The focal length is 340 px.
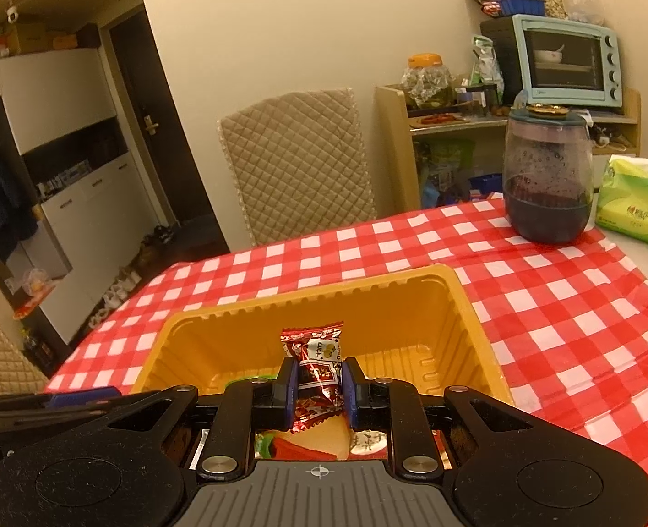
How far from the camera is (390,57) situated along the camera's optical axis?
107.4cm

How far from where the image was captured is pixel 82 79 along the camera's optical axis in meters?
1.998

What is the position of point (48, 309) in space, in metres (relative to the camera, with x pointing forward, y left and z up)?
(1.596, 1.705, -0.252)

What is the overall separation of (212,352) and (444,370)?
0.223 metres

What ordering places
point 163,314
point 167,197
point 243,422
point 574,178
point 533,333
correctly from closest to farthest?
1. point 243,422
2. point 533,333
3. point 574,178
4. point 163,314
5. point 167,197

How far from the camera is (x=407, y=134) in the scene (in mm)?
870

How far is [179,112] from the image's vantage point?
1182mm

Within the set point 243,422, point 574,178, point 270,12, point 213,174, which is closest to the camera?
point 243,422

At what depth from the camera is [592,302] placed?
0.278 m

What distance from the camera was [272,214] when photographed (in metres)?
1.125

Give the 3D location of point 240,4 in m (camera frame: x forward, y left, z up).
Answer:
(0.975, 0.302, 0.969)

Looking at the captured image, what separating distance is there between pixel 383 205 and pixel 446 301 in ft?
3.661

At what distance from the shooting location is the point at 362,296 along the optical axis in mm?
294

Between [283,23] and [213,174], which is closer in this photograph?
[283,23]

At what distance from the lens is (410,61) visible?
982 mm

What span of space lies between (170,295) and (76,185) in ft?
7.309

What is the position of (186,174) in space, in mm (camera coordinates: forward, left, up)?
(2953, 1278, 843)

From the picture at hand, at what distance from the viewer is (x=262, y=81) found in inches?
44.61

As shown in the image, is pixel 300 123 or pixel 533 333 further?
pixel 300 123

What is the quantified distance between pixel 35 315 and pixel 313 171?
191.0 cm

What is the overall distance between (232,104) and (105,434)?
1.326m

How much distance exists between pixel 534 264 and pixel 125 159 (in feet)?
10.294
